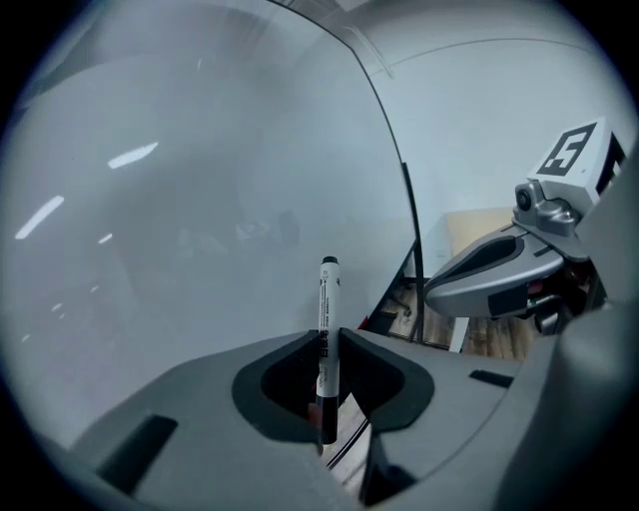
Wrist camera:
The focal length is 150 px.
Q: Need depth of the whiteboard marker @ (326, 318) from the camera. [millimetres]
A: I'd say 111 mm.
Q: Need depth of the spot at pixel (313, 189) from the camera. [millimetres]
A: I'd say 197 mm.
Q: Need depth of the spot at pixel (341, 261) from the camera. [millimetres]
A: I'd say 241 mm.
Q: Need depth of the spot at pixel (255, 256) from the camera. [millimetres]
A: I'd say 145 mm.
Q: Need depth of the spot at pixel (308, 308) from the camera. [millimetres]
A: I'd say 193 mm.
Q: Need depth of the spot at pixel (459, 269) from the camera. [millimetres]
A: I'd say 109 mm.
